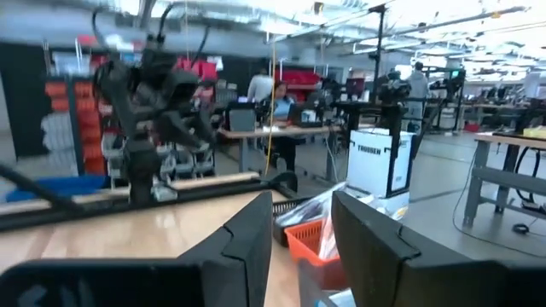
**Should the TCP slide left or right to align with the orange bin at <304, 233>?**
right

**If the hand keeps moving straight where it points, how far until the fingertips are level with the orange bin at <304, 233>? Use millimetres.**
approx. 328 mm

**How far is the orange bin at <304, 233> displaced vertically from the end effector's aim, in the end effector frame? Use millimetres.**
258 mm down

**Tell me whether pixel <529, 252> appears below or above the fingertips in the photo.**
below

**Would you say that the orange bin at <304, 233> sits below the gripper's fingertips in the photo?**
yes

